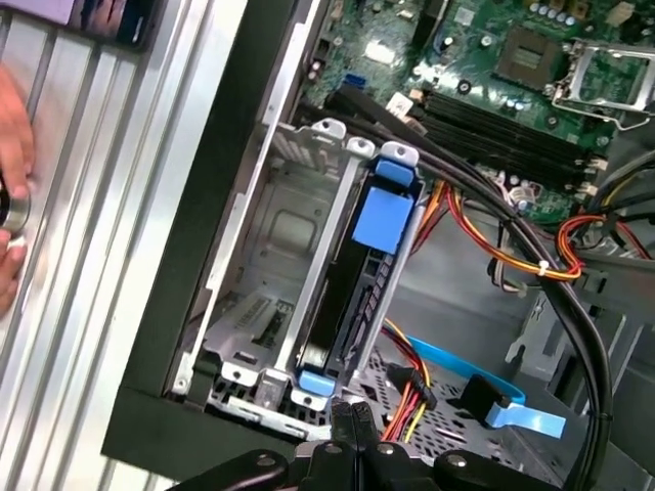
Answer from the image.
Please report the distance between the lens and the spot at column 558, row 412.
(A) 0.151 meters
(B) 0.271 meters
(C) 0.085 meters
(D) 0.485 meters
B
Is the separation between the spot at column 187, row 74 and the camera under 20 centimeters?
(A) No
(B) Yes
A
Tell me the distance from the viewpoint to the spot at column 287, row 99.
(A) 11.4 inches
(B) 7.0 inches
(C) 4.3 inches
B
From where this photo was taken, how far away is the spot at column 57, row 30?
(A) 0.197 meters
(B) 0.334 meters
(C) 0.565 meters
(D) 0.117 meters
B
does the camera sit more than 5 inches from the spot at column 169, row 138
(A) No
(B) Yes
B
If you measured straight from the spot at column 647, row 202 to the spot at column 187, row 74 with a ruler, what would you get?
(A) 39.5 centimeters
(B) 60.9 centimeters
A
